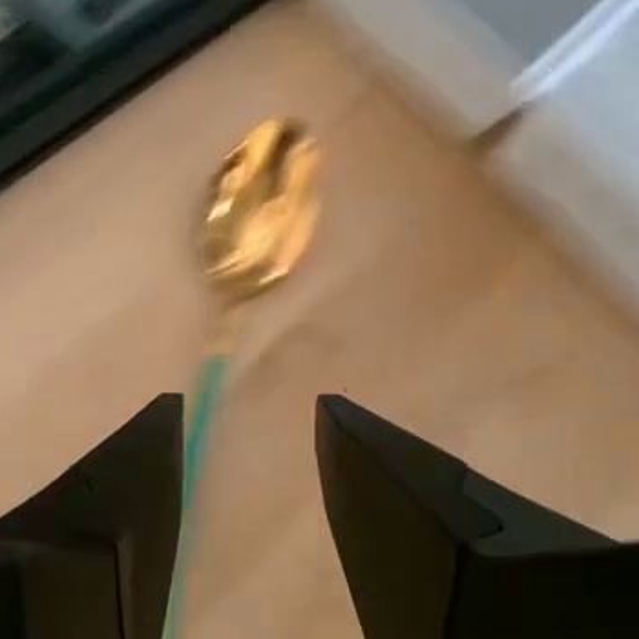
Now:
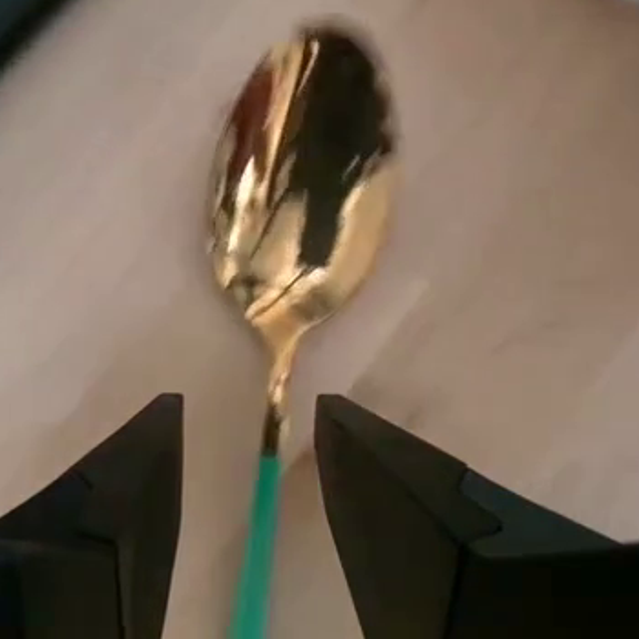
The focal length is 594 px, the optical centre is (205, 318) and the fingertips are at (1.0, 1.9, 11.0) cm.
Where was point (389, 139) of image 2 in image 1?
[315, 192]
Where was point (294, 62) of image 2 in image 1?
[262, 134]
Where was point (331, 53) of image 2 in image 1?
[286, 136]
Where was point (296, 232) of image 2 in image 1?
[255, 227]
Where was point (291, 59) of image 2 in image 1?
[260, 132]
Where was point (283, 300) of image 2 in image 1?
[241, 264]
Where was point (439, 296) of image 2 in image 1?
[342, 284]
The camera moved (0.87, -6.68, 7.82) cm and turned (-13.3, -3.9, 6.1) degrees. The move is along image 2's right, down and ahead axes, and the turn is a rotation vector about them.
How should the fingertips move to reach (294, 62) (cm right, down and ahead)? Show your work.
Same point in image 1: (262, 134)
Lens distortion: small
Without the rotation = (262, 134) rotated by (13.3, 3.9, -6.1) degrees = (282, -42)
Parallax in y = -42 − 62 = -104 px
Pixels from centre = -42 − 318 = -360 px
Depth = (focal length × move down − pixels from centre × move ahead) / parallax = (594 × (-6.68) − (-360) × 7.82) / (-104) = (-3967.92 − (-2815.2)) / (-104) = -1152.72 / (-104) = 11.1 cm
Right of the camera = (x − centre x) × depth / focal length = (294 − 205) × 11.1 / 594 = 1.7 cm
Down from the camera = (y − centre y) × depth / focal length = (62 − 318) × 11.1 / 594 = -4.8 cm
From the fingertips = (right, down, depth) − fingertips = (1.7, -4.8, 11.1) − (1.0, 1.9, 11.0) = (0.7, -6.7, 0.1) cm
Between the fingers? no
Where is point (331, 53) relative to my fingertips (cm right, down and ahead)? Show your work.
Same point in image 1: (286, 136)
Lens distortion: small
Without the rotation = (286, 136) rotated by (13.3, 3.9, -6.1) degrees = (309, -44)
Parallax in y = -44 − 53 = -97 px
Pixels from centre = -44 − 318 = -362 px
Depth = (focal length × move down − pixels from centre × move ahead) / parallax = (594 × (-6.68) − (-362) × 7.82) / (-97) = (-3967.92 − (-2830.84)) / (-97) = -1137.08 / (-97) = 11.7 cm
Right of the camera = (x − centre x) × depth / focal length = (331 − 205) × 11.7 / 594 = 2.5 cm
Down from the camera = (y − centre y) × depth / focal length = (53 − 318) × 11.7 / 594 = -5.2 cm
From the fingertips = (right, down, depth) − fingertips = (2.5, -5.2, 11.7) − (1.0, 1.9, 11.0) = (1.5, -7.1, 0.7) cm
Between the fingers? no
